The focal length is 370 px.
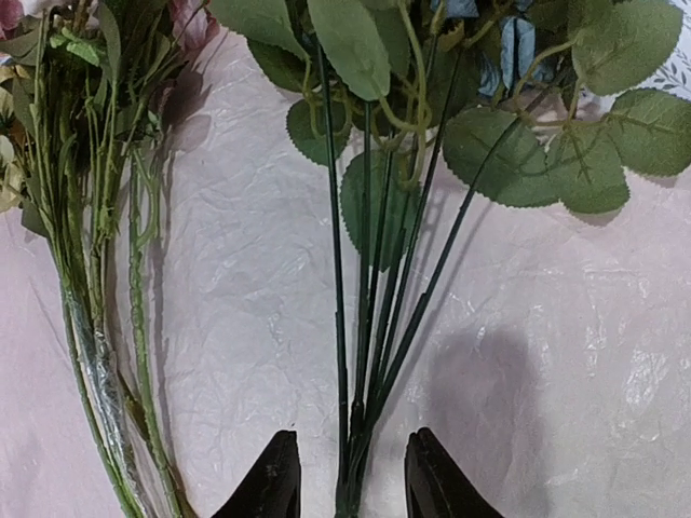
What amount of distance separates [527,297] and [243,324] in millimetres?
112

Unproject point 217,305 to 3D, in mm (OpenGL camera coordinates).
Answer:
(-55, -21, -149)

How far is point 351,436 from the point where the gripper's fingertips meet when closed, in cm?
3.1

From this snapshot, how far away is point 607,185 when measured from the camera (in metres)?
0.12

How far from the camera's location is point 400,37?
0.10 meters

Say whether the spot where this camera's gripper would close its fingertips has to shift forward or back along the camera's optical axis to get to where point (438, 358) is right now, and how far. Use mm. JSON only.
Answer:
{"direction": "forward", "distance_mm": 36}

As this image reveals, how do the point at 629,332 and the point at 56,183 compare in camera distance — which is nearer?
the point at 629,332

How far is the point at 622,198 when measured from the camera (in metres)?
0.11

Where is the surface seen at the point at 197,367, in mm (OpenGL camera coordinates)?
(-65, -48, -146)

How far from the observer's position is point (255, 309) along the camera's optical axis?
14.5cm

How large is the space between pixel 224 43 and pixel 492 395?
0.742 feet

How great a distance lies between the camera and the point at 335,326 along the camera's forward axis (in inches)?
5.42

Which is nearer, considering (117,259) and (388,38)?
(388,38)

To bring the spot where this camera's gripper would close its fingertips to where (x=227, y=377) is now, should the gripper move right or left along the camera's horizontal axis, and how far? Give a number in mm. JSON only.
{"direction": "left", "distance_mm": 51}

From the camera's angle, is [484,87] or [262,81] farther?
[262,81]

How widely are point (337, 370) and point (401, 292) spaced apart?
38 mm

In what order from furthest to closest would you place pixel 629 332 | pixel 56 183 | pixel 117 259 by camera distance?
pixel 117 259
pixel 56 183
pixel 629 332

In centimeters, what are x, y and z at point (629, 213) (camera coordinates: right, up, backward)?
(11.8, 1.8, -12.1)

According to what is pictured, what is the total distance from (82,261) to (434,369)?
16.9cm

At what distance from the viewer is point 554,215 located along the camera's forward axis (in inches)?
5.08

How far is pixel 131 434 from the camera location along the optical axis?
0.14 m

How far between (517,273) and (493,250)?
0.042ft

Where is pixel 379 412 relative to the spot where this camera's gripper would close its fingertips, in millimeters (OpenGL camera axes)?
(10, -4, -31)

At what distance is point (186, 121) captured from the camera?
175 millimetres

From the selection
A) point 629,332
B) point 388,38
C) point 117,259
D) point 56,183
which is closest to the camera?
point 388,38

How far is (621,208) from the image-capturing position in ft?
0.40
